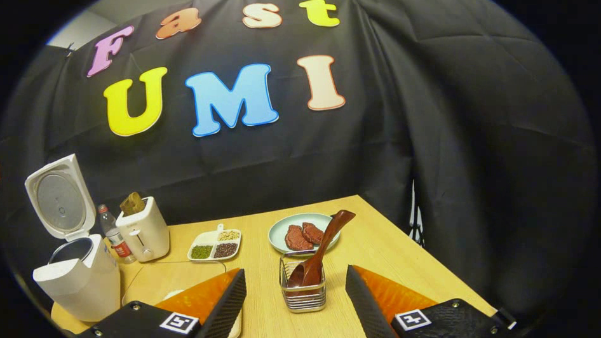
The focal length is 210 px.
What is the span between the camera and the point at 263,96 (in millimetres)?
762

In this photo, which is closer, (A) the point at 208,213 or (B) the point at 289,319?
(B) the point at 289,319

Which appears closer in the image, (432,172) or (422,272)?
(422,272)

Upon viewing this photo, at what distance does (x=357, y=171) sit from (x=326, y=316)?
693 millimetres

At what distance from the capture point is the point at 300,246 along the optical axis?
0.479m

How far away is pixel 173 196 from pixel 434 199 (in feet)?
3.414

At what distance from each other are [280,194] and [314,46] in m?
0.763

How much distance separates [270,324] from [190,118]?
783 mm

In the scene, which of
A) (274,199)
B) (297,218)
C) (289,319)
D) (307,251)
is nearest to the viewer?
(289,319)

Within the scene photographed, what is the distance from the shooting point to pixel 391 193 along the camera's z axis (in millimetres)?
858

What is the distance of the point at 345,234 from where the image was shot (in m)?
0.534

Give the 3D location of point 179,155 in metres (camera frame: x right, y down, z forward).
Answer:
(-0.469, -0.067, 0.706)

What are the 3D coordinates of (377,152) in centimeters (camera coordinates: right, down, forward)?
(33.4, -8.8, 86.0)

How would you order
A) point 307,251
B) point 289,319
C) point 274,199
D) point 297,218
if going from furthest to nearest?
1. point 274,199
2. point 297,218
3. point 307,251
4. point 289,319

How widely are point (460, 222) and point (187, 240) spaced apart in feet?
3.179

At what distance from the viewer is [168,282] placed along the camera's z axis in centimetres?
35.7

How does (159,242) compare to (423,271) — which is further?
(159,242)

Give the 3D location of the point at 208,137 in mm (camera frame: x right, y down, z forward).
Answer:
(-349, -143, 731)

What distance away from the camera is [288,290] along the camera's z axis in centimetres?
26.8

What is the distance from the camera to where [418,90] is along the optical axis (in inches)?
27.14

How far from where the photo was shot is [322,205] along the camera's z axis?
0.737 metres

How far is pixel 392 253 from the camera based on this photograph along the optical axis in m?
0.420

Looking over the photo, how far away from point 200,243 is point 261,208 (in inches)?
13.31
